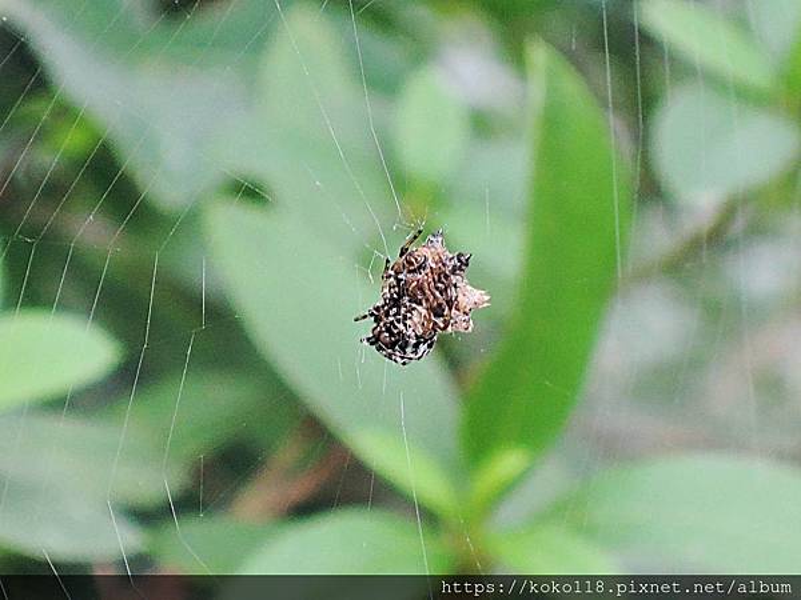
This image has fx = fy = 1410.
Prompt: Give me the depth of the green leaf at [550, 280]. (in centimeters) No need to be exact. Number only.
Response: 13

